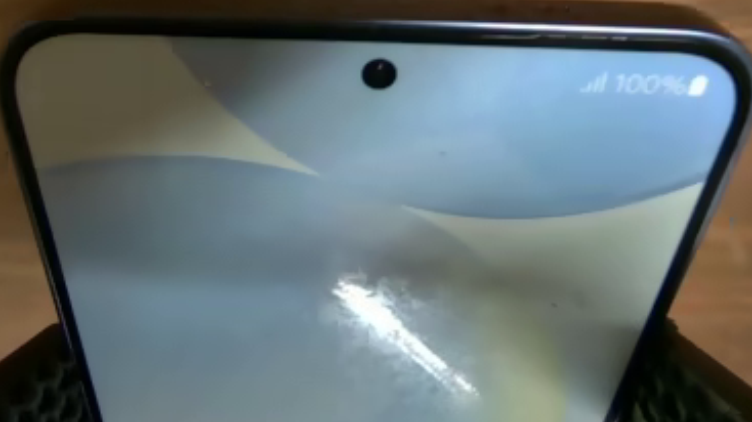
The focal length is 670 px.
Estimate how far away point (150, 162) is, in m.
0.068
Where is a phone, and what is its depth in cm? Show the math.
Location: (369, 212)
Endpoints: (41, 253), (693, 246)
Size in the image = √((693 - 41)² + (253 - 246)²) = 652 px
Physical size ≈ 7.4 cm
Depth = focal length · physical size / size in the image = 670 · 7.4 / 652 = 7.6 cm
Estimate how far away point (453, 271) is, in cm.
7.6
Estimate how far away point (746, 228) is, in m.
0.273
